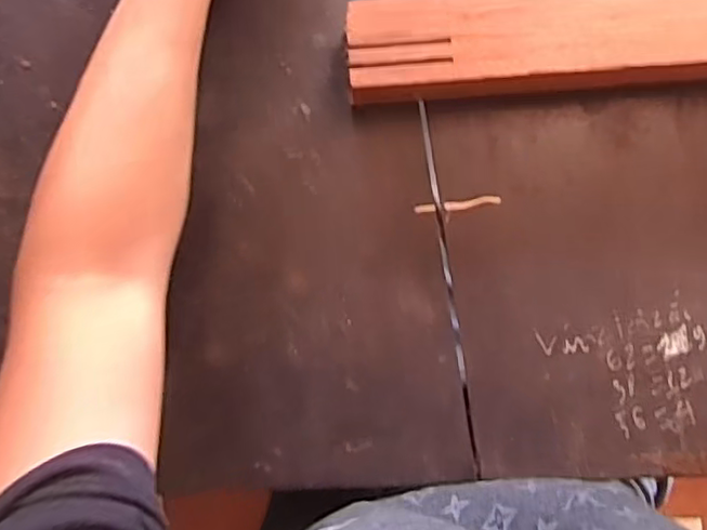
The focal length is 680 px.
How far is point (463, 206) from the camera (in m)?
0.458
